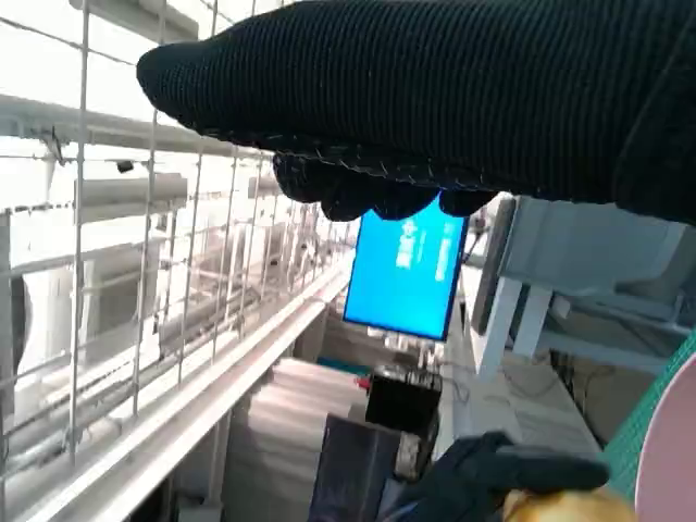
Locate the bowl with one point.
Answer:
(669, 458)

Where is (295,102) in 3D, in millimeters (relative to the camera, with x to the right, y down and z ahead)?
(-8, -24, 67)

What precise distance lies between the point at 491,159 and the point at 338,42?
27 mm

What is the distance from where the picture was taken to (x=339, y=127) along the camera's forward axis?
66mm

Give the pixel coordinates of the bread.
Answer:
[560,507]

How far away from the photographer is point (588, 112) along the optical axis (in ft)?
0.182

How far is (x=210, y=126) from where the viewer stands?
7.2 centimetres

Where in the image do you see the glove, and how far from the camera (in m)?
[435,98], 0.060 m

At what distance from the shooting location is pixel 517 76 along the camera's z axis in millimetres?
57

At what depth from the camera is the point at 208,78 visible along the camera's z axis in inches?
2.76

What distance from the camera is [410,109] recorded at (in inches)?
2.44

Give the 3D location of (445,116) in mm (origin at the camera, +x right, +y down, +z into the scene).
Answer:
(14, -20, 61)

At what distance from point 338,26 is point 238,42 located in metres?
0.017

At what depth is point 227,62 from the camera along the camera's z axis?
0.225 ft

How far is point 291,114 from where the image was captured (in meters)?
0.068

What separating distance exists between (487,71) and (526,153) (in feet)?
0.040
